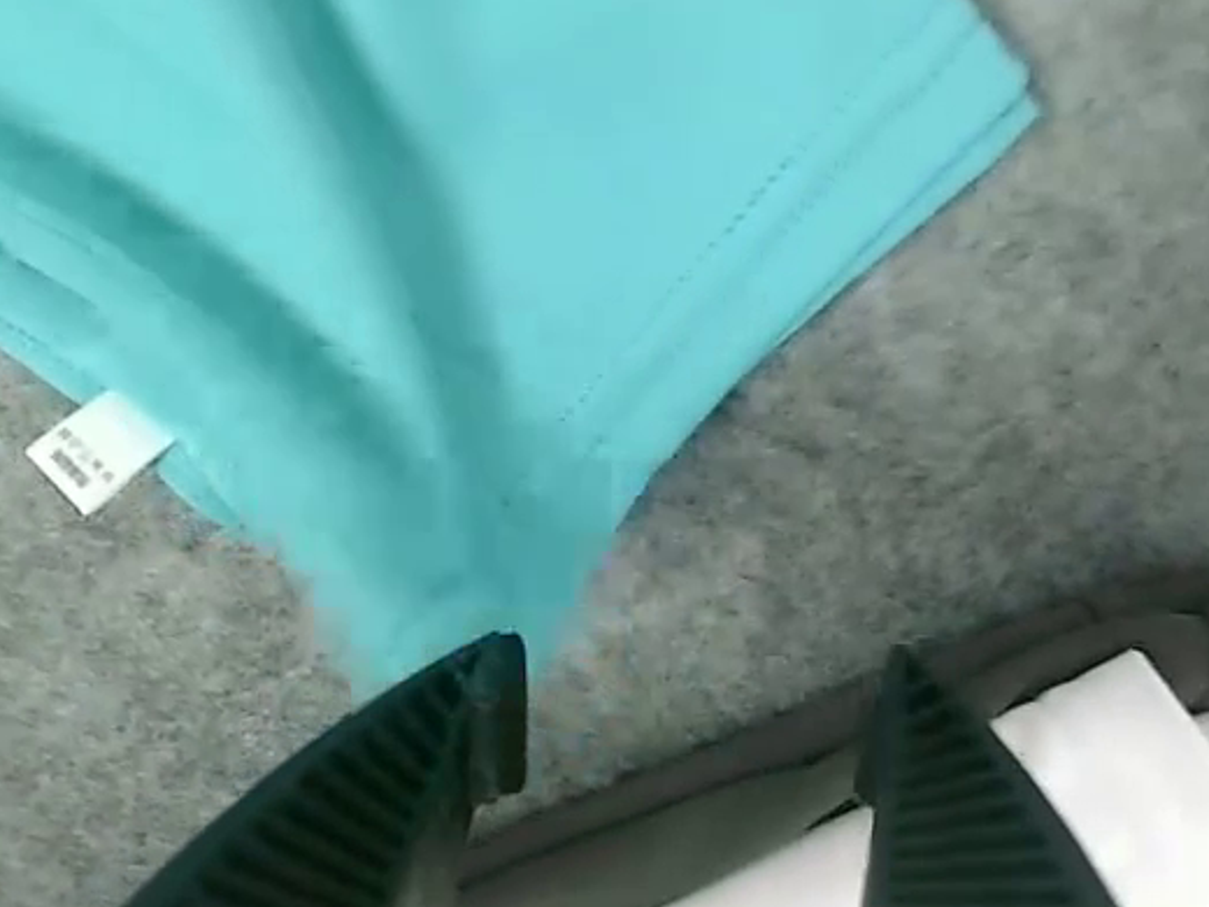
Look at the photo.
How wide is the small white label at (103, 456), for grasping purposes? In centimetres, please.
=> 1.5 centimetres, roughly.
